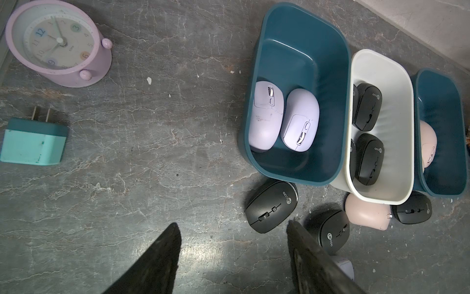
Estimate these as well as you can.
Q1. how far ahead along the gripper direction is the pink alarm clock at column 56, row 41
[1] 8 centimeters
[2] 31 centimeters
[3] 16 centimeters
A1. 3

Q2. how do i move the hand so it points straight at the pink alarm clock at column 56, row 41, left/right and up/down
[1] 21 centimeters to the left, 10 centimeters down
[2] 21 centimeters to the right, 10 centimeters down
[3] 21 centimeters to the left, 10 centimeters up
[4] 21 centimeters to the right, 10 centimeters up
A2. 3

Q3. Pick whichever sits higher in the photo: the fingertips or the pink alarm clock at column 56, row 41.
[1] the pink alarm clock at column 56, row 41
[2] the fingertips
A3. 1

